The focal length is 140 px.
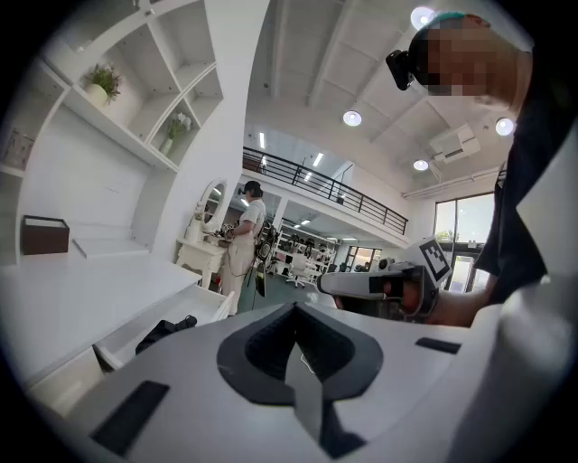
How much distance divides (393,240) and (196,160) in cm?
581.2

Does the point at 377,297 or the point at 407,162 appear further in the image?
the point at 407,162

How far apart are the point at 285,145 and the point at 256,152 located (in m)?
1.435

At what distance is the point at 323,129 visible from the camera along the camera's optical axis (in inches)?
165.19

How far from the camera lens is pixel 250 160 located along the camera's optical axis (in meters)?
4.170

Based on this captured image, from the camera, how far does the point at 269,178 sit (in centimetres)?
395.9

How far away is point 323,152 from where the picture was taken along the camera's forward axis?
482.4cm

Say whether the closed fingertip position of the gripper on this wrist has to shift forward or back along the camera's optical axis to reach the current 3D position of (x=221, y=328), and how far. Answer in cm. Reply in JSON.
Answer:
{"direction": "back", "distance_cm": 4.6}

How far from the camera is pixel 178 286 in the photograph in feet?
1.527

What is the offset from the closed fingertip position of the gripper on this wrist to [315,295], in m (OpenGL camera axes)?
(0.611, -1.584, -3.211)

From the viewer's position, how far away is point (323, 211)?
425.2 cm

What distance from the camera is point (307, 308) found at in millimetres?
94

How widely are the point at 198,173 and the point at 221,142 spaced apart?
1.605 feet

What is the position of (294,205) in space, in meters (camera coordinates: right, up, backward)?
(0.102, 0.890, -4.465)

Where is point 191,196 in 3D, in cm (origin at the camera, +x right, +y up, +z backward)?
(-101.6, 36.0, -116.3)

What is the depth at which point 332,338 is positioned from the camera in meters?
0.065

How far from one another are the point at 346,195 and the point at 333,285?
16.357ft

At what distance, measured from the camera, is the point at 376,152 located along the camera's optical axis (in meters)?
4.284

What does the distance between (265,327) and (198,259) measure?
4.755ft

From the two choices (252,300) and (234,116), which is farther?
(252,300)

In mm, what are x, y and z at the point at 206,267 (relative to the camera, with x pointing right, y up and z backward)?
(-836, -341, -1180)

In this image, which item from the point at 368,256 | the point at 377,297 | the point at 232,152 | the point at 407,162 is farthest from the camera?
the point at 368,256

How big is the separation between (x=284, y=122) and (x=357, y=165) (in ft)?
10.740

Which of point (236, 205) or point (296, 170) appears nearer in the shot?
point (296, 170)

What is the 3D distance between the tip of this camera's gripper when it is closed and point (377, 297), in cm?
9.7

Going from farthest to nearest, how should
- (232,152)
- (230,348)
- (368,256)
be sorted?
(368,256) > (232,152) > (230,348)

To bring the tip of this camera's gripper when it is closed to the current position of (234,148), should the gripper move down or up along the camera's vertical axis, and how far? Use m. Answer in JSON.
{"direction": "up", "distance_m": 1.246}
